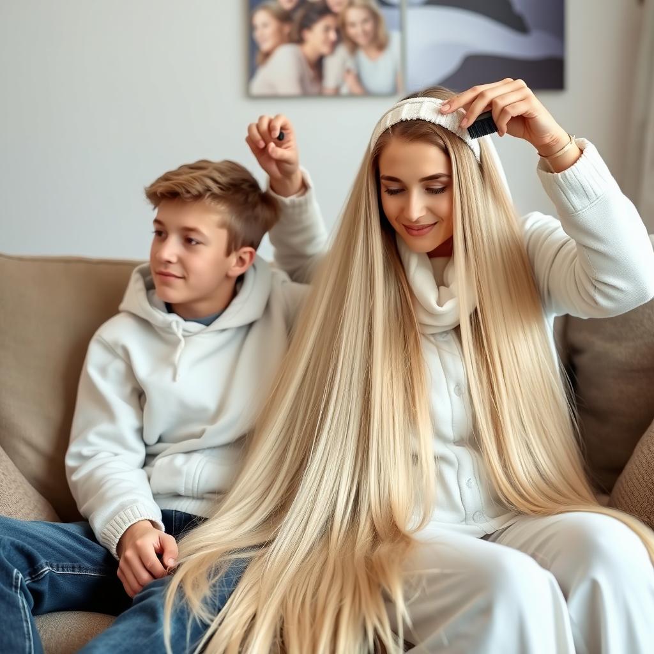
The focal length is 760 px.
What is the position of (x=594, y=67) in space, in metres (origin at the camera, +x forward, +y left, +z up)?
(1.94, -0.68, 0.66)

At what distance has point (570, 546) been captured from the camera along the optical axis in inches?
39.3

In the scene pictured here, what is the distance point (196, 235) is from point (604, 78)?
47.9 inches

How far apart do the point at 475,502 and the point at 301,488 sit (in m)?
0.27

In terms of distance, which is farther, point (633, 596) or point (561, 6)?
point (561, 6)

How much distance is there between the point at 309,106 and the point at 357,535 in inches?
48.0

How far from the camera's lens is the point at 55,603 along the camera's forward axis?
1.13 meters

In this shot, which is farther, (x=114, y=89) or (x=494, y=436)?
(x=114, y=89)

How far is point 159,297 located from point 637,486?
856mm

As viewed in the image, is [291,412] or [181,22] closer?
[291,412]

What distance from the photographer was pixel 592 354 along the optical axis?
4.52ft

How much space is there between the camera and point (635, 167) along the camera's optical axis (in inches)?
75.2

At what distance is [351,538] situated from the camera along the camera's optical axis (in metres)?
1.13

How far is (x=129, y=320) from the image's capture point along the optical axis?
1392mm

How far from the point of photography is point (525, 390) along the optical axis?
1.21m

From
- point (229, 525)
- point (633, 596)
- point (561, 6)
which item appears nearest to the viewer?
point (633, 596)

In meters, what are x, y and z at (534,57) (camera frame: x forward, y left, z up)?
(1.93, -0.53, 0.69)

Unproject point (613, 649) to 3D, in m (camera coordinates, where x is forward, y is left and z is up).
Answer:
(0.92, -0.35, -0.39)

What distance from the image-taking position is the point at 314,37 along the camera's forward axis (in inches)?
75.5

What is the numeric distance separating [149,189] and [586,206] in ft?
2.46

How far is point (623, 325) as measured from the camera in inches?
52.8

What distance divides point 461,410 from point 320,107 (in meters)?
1.05

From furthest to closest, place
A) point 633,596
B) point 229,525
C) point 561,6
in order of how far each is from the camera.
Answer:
point 561,6, point 229,525, point 633,596
